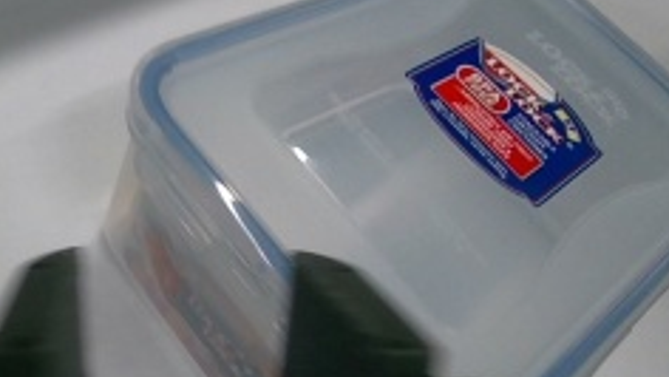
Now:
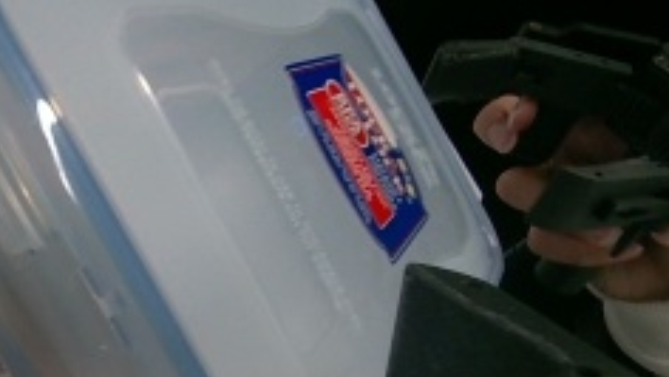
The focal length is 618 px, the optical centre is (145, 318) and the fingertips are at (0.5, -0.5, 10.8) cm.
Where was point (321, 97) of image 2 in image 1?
[449, 85]
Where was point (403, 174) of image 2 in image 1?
[563, 122]
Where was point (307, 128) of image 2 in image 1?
[430, 116]
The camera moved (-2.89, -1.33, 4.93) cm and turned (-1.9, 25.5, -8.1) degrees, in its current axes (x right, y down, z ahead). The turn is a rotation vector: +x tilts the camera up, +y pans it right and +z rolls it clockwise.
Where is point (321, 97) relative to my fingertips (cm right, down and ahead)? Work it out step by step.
Same point in image 1: (449, 85)
Lens distortion: small
Corrected for the turn = (449, 85) rotated by (1.9, -25.5, 8.1) degrees = (182, 111)
Shift in x = 182 - 321 = -139 px
Pixels from centre = 182 - 145 = 37 px
Depth = (focal length × move right - pixels from centre × move ahead) / shift = (618 × (-2.89) - 37 × 4.93) / (-139) = (-1786.02 - 182.41) / (-139) = -1968.43 / (-139) = 14.2 cm
Right of the camera = (x - centre x) × depth / focal length = (321 - 145) × 14.2 / 618 = 4.0 cm
Down from the camera = (y - centre y) × depth / focal length = (97 - 318) × 14.2 / 618 = -5.1 cm
From the fingertips = (right, down, depth) - fingertips = (4.0, -5.1, 14.2) - (0.5, -0.5, 10.8) = (3.5, -4.6, 3.4) cm
Between the fingers? no
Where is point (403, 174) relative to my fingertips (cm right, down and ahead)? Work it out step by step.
Same point in image 1: (563, 122)
Lens distortion: small
Corrected for the turn = (563, 122) rotated by (1.9, -25.5, 8.1) degrees = (260, 168)
Shift in x = 260 - 403 = -143 px
Pixels from centre = 260 - 145 = 115 px
Depth = (focal length × move right - pixels from centre × move ahead) / shift = (618 × (-2.89) - 115 × 4.93) / (-143) = (-1786.02 - 566.95) / (-143) = -2352.97 / (-143) = 16.5 cm
Right of the camera = (x - centre x) × depth / focal length = (403 - 145) × 16.5 / 618 = 6.9 cm
Down from the camera = (y - centre y) × depth / focal length = (174 - 318) × 16.5 / 618 = -3.8 cm
From the fingertips = (right, down, depth) - fingertips = (6.9, -3.8, 16.5) - (0.5, -0.5, 10.8) = (6.4, -3.3, 5.7) cm
Between the fingers? no
